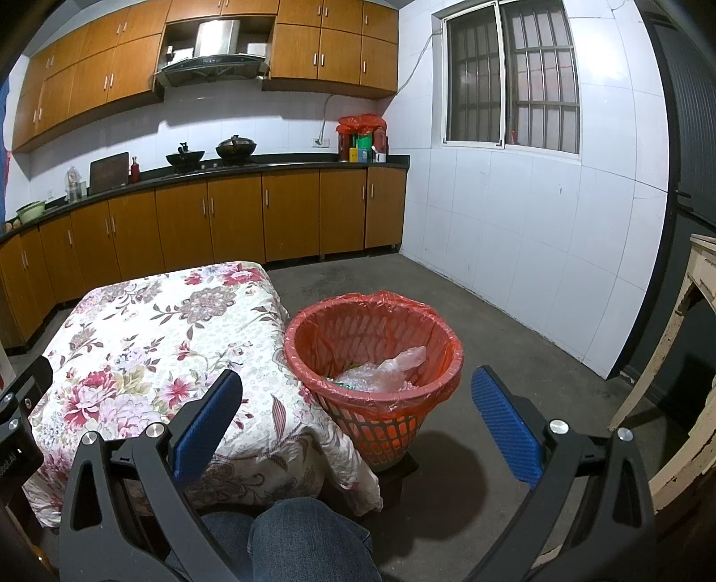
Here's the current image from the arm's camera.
**Question:** Which one is more in the foreground, point (413, 89) or point (351, 347)? Tell me briefly.
**Answer:** Should be point (351, 347).

**Question:** Can you estimate how far point (144, 138) is from point (515, 371)? Tell me briefly.
**Answer:** My estimate is 2.97 m.

**Question:** Depth estimate for point (501, 265), please. Tell me briefly.
**Answer:** It's about 1.48 m away.

**Question:** From where this photo was taken, how far away is point (474, 139)? Tell me briefly.
**Answer:** It's about 1.66 m away.

